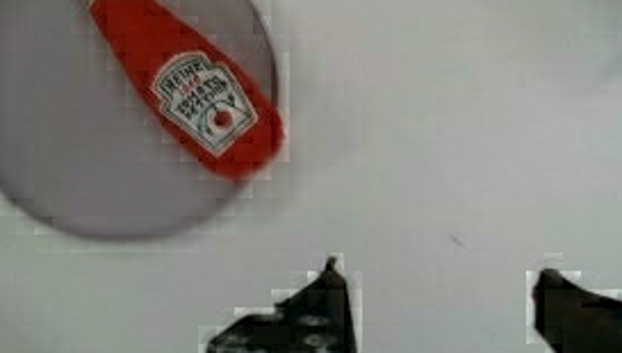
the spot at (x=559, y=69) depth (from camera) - 555 mm.
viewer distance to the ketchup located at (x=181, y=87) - 479 mm.
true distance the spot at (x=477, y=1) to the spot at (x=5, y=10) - 356 mm.
